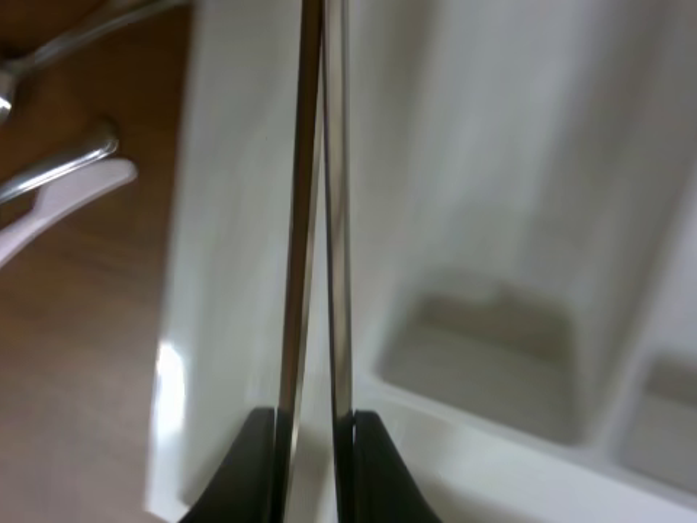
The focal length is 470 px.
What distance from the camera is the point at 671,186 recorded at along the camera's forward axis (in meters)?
0.18

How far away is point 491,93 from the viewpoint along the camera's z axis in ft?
0.64

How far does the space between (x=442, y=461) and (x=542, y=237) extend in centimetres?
11.7

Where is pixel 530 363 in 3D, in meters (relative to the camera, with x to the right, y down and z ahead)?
(0.077, 0.044, 0.207)

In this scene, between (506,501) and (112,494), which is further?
(112,494)

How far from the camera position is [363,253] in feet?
0.73

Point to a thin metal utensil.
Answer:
(314,218)

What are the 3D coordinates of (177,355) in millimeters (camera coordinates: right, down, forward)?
(-81, 44, 216)

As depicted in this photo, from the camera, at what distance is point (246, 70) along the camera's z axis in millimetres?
192

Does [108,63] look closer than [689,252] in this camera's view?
No

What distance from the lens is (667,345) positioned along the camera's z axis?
0.637ft

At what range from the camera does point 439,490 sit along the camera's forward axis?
237 millimetres

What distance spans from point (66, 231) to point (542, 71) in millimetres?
280

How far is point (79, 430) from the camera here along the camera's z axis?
319 mm

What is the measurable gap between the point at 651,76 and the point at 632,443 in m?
0.14

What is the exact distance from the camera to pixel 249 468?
0.219 ft

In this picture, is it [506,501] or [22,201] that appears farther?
[22,201]

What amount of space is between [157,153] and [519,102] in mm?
185
